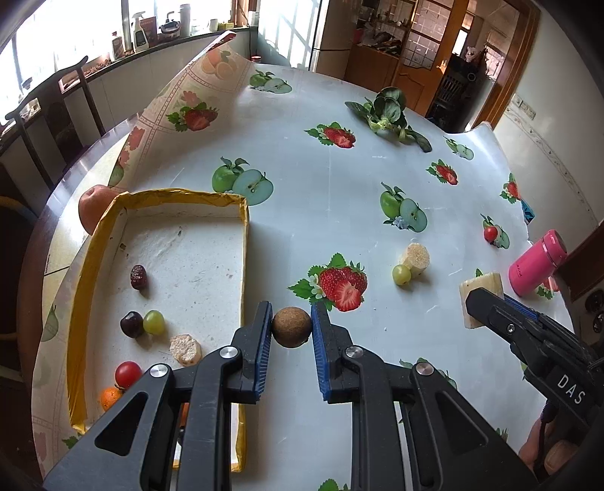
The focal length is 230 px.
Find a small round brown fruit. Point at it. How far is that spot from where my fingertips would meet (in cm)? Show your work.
Where the fingertips would meet: at (290, 308), depth ≈ 13.1 cm
Small round brown fruit: at (292, 326), depth ≈ 10.6 cm
Forward = object depth - fingertip depth = 10.6 - 13.1 = -2.5 cm
Right of the fingertips ≈ 0.1 cm
Down from the fingertips ≈ 0.2 cm
Distance = √(forward² + right² + down²) = √((-2.5)² + 0.1² + 0.2²) = 2.5 cm
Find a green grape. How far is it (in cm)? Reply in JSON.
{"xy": [154, 323], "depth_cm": 19.8}
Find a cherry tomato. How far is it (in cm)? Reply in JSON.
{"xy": [128, 372], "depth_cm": 16.1}
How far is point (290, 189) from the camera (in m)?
0.32
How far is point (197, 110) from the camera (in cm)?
35.1
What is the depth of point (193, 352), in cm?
19.2
